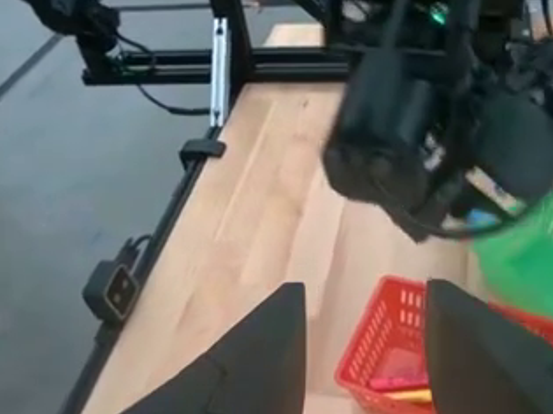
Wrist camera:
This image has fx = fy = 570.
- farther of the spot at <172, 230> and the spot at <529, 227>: The spot at <172, 230>.
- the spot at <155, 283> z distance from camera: 61.8 centimetres.
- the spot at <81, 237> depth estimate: 193.4 centimetres.
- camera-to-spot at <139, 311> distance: 59.4 centimetres.
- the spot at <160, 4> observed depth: 315.2 centimetres.
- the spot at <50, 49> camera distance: 300.5 centimetres.
